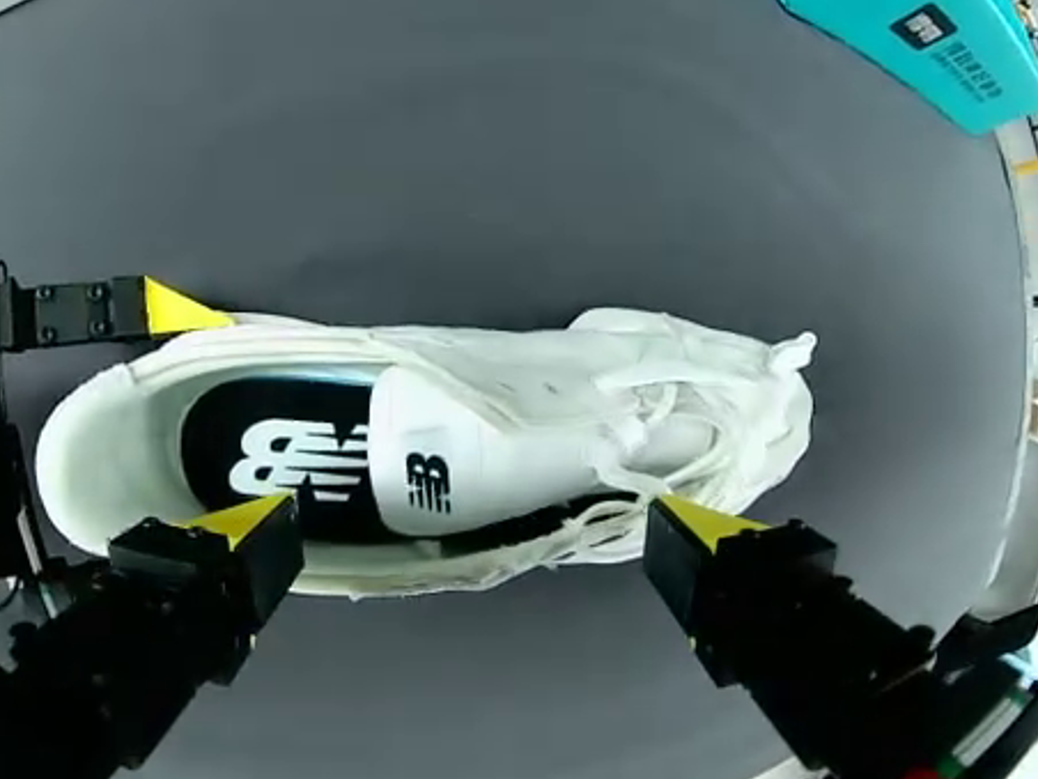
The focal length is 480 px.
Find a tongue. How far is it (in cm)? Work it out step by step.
Location: (448, 474)
Edges: (370, 452), (586, 452)
Span in pixels = 586 - 370 = 216 px
Real span: about 5.9 cm
Depth = focal length * real span / span in pixels = 480 * 5.9 / 216 = 13.1 cm
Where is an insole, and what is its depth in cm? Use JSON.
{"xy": [260, 437], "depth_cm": 15.4}
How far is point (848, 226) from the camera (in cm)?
25.8
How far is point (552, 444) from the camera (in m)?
0.127
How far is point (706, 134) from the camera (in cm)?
23.6
